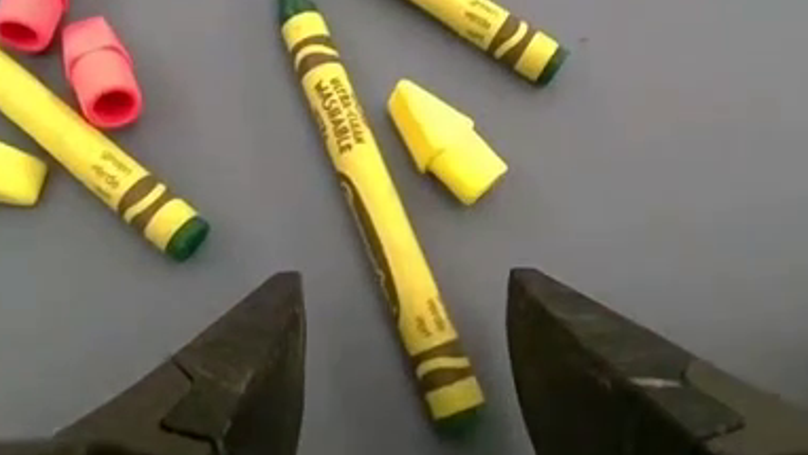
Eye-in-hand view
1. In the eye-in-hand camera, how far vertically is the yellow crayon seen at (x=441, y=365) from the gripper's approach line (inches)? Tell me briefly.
That's 0.4 inches down, gripper frame.
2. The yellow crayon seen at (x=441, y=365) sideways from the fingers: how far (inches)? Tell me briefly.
About 0.2 inches right.
